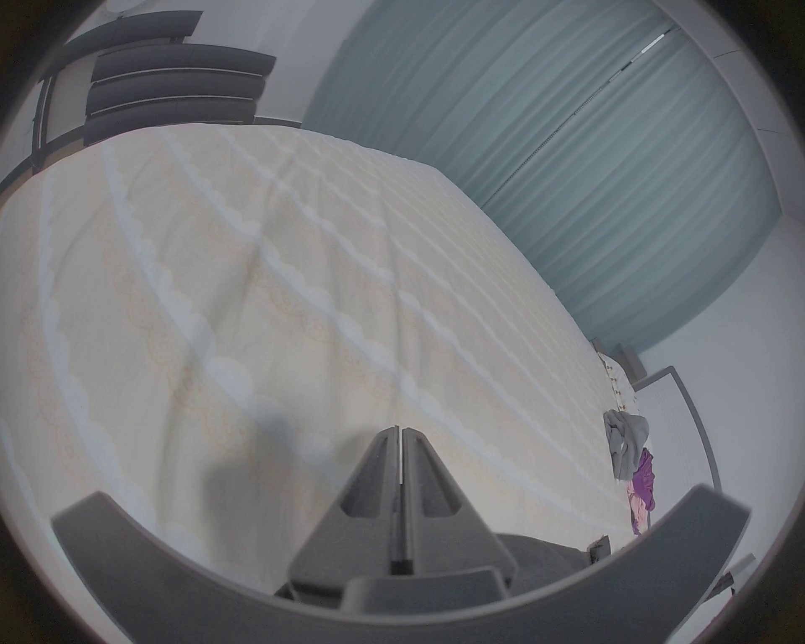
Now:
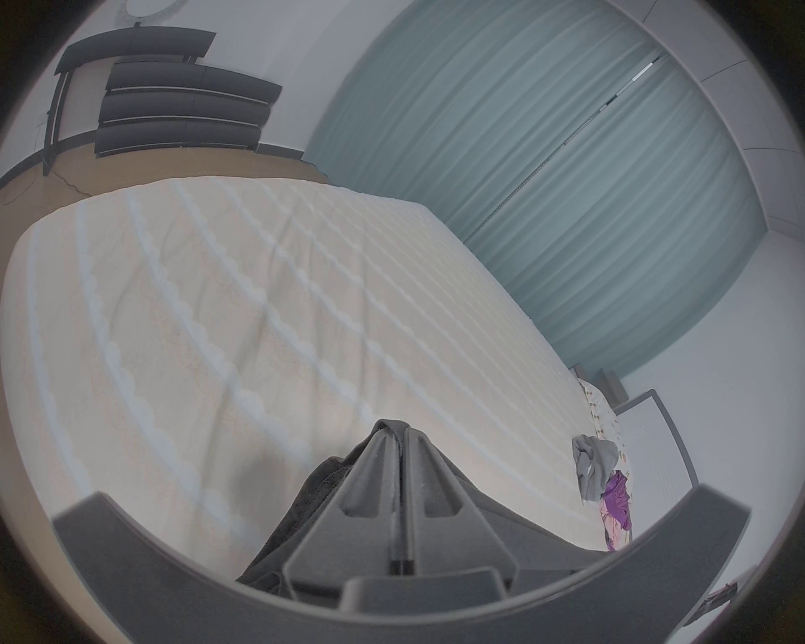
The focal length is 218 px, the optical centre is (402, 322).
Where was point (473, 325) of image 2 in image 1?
[506, 286]
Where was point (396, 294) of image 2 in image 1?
[424, 243]
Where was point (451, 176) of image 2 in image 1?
[462, 139]
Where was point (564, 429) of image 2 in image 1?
[596, 403]
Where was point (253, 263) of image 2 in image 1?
[245, 196]
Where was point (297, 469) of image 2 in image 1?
[313, 484]
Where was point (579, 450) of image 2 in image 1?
[610, 426]
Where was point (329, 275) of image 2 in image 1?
[344, 215]
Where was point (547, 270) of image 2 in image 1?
[567, 238]
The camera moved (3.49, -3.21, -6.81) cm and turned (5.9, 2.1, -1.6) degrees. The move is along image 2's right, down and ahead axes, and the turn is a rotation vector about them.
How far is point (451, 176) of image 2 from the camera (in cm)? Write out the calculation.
Match in image 1: (462, 139)
Lens distortion: too large to triangulate
Depth ≈ 127.1 cm
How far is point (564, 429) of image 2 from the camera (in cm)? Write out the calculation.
Match in image 1: (596, 403)
Lens distortion: too large to triangulate
Depth ≈ 55.3 cm
